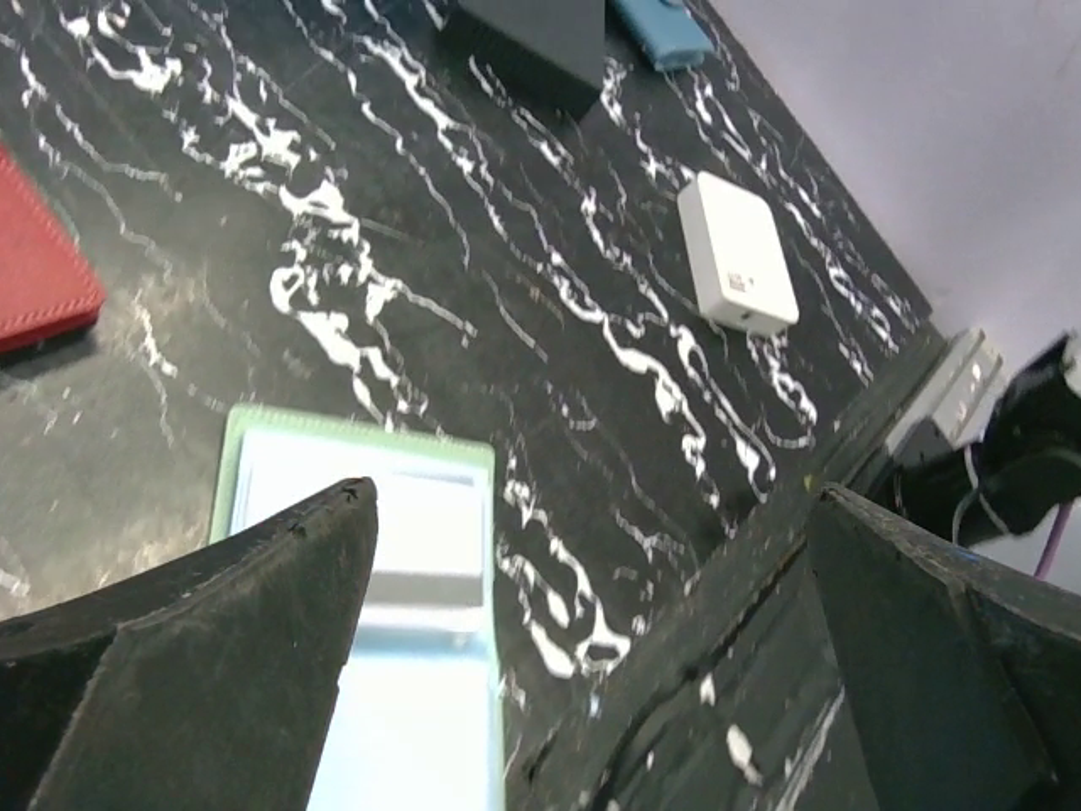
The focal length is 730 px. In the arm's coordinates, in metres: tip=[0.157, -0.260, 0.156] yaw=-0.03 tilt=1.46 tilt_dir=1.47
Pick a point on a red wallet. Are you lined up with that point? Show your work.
Red wallet: at (0, 288)
Going straight down, the gripper lands at: (351, 648)
Offset right in the image ≈ -0.133 m
Offset up in the image ≈ 0.083 m
Image right, in the arm's axes = (cos(yaw), sin(yaw)) = (cos(-0.03), sin(-0.03)) = (1.000, -0.030)
Image up, in the arm's axes = (-sin(yaw), cos(yaw)) = (0.030, 1.000)
Move = offset right × image right + offset up × image up = -0.133 × (1.000, -0.030) + 0.083 × (0.030, 1.000) = (-0.131, 0.087) m
Goal = tip + move = (0.157, -0.260) + (-0.131, 0.087) = (0.026, -0.173) m
Length of the move = √((-0.131)² + 0.087²) = 0.157 m
Lined up (within 0.02 m)? 0.157 ≥ 0.02, so no
